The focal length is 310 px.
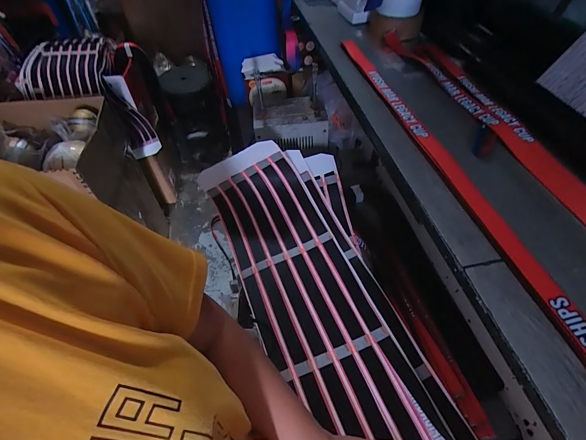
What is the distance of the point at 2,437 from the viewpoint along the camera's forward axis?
148 mm

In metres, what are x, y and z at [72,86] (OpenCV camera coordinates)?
(-0.967, -0.587, 1.361)

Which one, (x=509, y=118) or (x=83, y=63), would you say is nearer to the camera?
(x=509, y=118)

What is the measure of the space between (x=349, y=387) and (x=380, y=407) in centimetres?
5.1

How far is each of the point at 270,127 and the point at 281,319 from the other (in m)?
0.429

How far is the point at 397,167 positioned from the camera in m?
0.377

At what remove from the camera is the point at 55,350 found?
168 mm

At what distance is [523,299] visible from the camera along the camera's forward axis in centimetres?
27.5

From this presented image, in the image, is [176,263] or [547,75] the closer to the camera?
[176,263]

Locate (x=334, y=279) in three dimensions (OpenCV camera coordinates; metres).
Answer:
(0.079, 0.115, 0.600)

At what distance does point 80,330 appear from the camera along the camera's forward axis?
0.183 m

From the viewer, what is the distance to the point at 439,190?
0.348m

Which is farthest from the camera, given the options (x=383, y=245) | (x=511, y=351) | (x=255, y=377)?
(x=383, y=245)

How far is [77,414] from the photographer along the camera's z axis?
16.9 cm

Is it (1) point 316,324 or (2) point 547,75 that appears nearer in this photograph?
(2) point 547,75

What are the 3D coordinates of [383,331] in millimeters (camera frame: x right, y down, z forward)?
(153, 188, 523)

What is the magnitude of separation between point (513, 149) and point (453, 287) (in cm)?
24.7

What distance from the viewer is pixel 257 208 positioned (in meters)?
0.716

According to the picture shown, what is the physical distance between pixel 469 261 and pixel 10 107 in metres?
1.707

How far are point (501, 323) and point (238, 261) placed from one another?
0.492 meters

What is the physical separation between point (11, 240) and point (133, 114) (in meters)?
1.581

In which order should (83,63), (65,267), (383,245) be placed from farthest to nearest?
(83,63) → (383,245) → (65,267)

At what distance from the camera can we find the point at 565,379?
23.3cm
